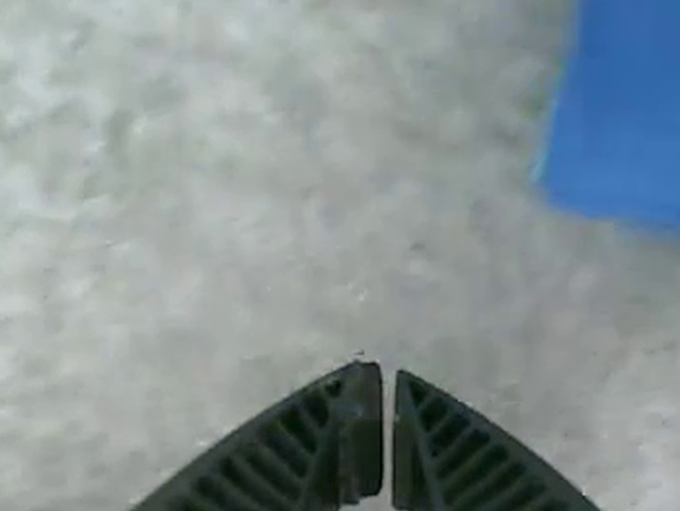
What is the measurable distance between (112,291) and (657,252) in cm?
14.9

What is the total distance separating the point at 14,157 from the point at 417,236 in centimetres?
10.6

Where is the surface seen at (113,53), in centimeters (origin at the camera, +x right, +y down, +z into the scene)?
(-5.6, -5.0, 22.8)

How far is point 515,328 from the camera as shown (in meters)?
0.243

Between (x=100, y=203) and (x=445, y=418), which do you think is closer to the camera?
(x=445, y=418)

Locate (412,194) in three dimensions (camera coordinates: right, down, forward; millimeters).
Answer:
(19, -16, 233)

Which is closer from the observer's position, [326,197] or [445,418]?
[445,418]

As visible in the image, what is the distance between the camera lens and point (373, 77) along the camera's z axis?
0.734 feet

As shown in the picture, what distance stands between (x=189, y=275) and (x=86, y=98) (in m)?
0.053

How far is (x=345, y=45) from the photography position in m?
0.222

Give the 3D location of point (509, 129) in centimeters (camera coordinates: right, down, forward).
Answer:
(4.4, -3.3, 22.5)

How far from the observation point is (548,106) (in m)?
0.222

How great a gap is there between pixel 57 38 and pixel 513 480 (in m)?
0.172

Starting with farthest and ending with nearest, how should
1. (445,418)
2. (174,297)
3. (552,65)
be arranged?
(174,297), (552,65), (445,418)

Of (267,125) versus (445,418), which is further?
(267,125)

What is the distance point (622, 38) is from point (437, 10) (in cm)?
5.4

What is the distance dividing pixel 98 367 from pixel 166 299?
0.029 meters

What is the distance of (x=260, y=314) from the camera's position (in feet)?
0.813

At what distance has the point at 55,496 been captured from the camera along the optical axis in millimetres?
272

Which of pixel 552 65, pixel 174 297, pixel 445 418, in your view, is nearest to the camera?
pixel 445 418

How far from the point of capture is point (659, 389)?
0.806ft

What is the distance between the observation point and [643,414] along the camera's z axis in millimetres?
249

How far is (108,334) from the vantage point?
0.253m
